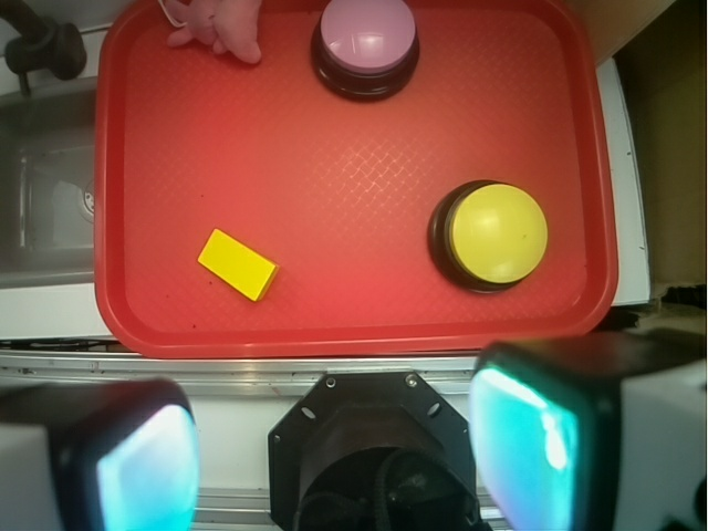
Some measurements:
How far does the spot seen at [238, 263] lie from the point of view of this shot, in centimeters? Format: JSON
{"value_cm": 31.9}
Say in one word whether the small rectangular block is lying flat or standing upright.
Flat
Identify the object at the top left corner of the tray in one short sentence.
It is a pink figure that looks like a soft toy animal.
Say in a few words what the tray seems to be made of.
Textured plastic
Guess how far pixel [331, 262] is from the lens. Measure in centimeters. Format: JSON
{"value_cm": 33.4}
